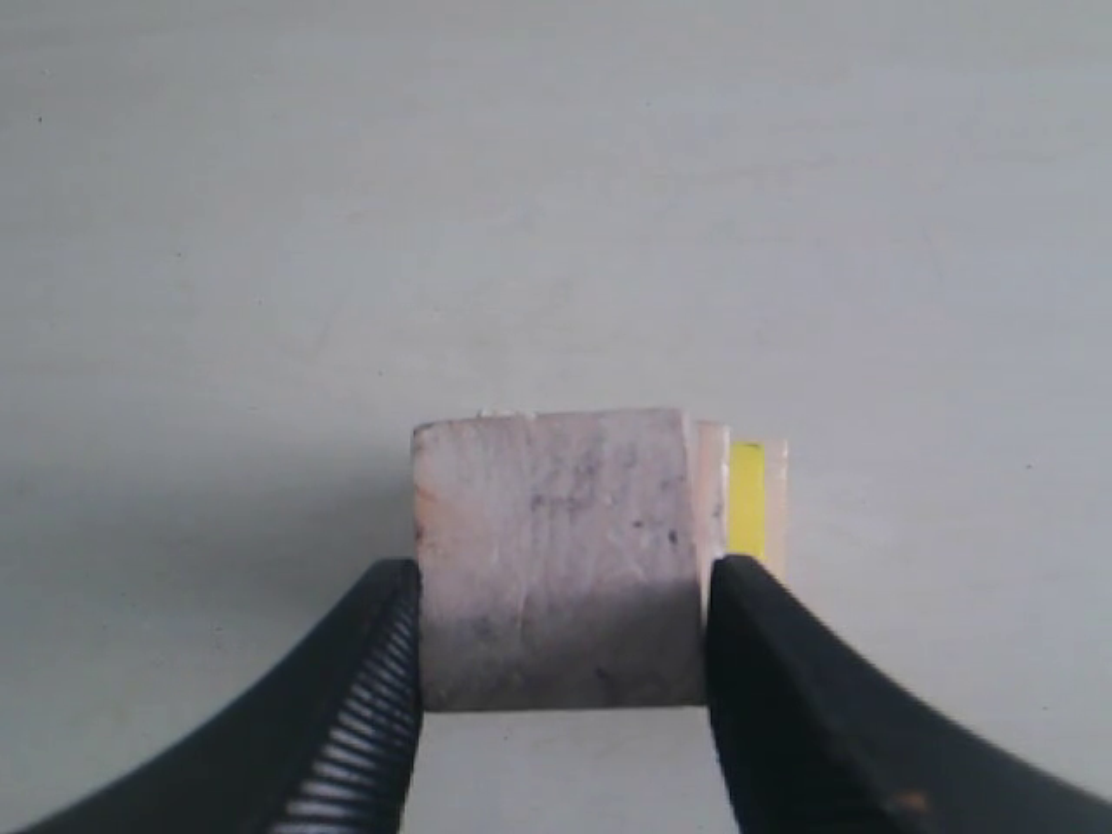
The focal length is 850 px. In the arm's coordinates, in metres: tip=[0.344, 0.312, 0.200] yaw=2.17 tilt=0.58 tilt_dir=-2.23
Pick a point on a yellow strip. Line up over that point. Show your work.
Yellow strip: at (747, 456)
Going straight down, the gripper lands at: (564, 623)
Error right in the image ~ 0.030 m
Error up in the image ~ 0.033 m
Image right, in the arm's axes = (cos(yaw), sin(yaw)) = (cos(2.17), sin(2.17)) = (-0.564, 0.826)
Image up, in the arm's axes = (-sin(yaw), cos(yaw)) = (-0.826, -0.564)
Move = error right * image right + error up * image up = 0.030 * (-0.564, 0.826) + 0.033 * (-0.826, -0.564) = (-0.044, 0.006) m
Goal = tip + move = (0.344, 0.312) + (-0.044, 0.006) = (0.300, 0.318) m
Distance to move = sqrt((-0.044)**2 + 0.006**2) = 0.044 m
Lined up to begin with (within 0.02 m)? 0.044 >= 0.02, so no
